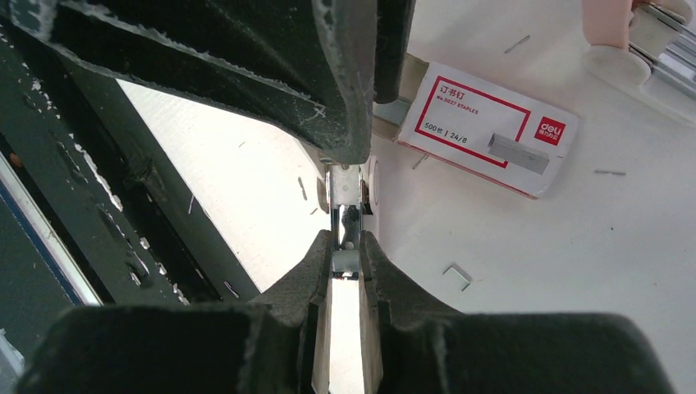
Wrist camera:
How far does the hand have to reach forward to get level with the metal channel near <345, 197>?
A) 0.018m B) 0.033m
A) 0.018m
